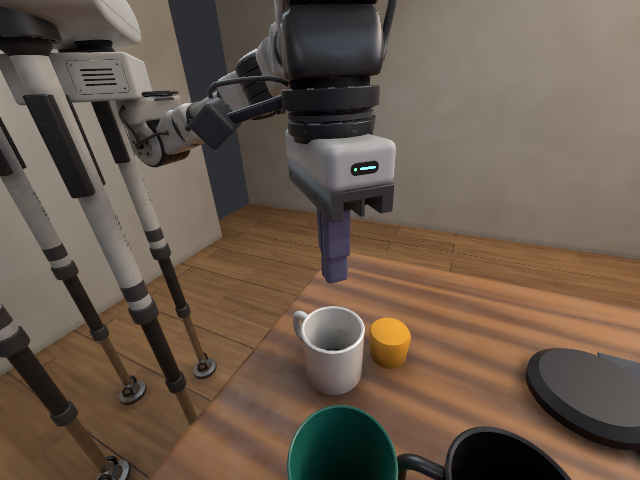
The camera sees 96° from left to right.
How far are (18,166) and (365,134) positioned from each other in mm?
987

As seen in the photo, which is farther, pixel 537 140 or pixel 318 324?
pixel 537 140

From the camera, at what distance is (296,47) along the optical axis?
0.547 feet

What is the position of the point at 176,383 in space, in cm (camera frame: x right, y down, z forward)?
(-40.2, 40.2, 80.8)

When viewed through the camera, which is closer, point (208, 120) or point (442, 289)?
point (208, 120)

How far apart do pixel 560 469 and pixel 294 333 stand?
32.8 cm

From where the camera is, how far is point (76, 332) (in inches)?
59.80

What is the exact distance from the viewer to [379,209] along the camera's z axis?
198 mm

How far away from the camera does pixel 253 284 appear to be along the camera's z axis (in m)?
1.82

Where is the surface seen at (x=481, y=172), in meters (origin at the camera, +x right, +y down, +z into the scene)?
(1.138, -0.476, 2.034)

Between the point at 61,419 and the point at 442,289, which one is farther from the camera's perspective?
the point at 61,419

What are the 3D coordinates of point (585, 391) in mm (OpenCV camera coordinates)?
(299, 171, 325)

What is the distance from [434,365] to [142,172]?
1.90 m

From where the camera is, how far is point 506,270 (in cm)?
183.0

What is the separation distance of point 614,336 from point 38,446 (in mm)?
1667

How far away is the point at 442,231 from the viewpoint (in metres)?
2.34

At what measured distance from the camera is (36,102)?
45.6 cm

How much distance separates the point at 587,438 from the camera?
302 millimetres

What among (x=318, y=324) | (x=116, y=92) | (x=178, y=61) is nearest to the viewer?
(x=318, y=324)

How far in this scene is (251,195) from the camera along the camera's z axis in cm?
305.1

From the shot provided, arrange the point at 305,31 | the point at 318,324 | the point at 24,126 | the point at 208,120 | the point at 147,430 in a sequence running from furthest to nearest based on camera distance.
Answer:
the point at 24,126 → the point at 147,430 → the point at 318,324 → the point at 208,120 → the point at 305,31

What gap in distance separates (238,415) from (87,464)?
3.532 feet

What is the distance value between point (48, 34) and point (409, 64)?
2.00 meters
